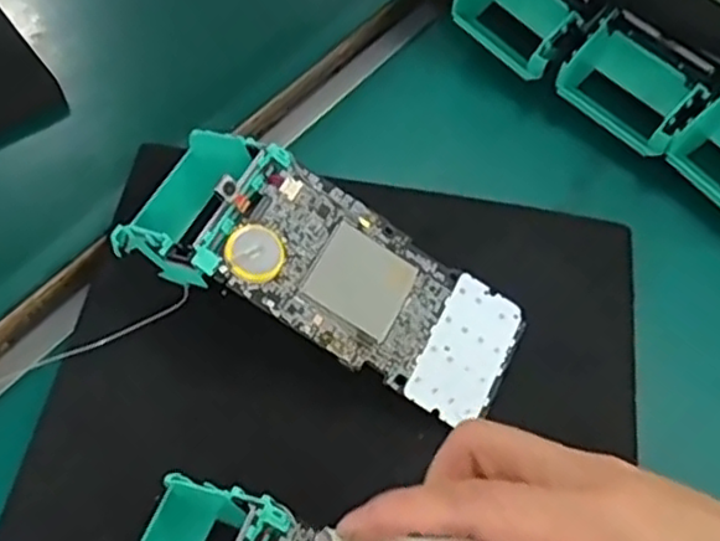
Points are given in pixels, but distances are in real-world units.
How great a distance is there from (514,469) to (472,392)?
0.08 meters

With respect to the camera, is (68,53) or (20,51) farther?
(68,53)

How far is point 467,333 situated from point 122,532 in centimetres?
16.4

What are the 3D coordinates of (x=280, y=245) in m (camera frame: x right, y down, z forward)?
(-0.033, -0.011, 0.324)

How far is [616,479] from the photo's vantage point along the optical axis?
240mm

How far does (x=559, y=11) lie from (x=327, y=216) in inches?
8.23

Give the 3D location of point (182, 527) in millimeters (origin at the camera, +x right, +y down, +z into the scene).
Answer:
(-68, 99, 296)

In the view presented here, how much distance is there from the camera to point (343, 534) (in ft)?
0.81

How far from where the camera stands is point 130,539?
30.0cm

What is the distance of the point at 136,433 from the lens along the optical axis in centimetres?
32.2

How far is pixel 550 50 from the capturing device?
1.432ft

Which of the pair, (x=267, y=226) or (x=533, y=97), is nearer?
(x=267, y=226)

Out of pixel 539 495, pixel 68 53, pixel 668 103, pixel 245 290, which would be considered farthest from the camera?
pixel 68 53

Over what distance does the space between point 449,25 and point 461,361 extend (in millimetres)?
225

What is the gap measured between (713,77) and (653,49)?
0.114 feet

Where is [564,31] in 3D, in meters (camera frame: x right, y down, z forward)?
(0.110, -0.129, 0.428)

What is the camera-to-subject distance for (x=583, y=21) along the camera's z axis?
0.43 meters

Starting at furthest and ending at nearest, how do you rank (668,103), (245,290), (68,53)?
(68,53) > (668,103) > (245,290)

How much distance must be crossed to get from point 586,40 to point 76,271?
0.967 feet

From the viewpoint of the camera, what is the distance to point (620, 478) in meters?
0.24

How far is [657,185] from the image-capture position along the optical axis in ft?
1.36

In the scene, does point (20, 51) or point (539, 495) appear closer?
point (539, 495)

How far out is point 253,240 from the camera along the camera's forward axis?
320mm
